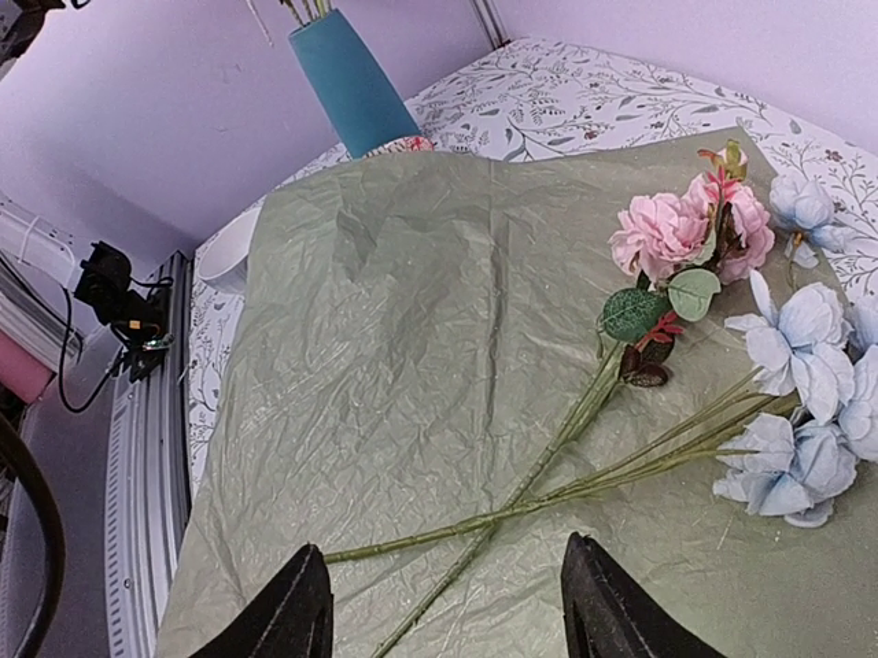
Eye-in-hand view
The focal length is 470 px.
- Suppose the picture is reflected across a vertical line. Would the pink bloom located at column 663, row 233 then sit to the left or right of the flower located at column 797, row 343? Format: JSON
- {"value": "right"}
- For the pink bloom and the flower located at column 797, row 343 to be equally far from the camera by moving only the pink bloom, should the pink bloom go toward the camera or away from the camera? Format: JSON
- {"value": "toward the camera"}
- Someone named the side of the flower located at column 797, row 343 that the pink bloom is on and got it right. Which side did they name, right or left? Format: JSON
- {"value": "left"}
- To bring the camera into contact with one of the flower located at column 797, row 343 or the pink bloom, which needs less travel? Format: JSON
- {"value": "the flower"}
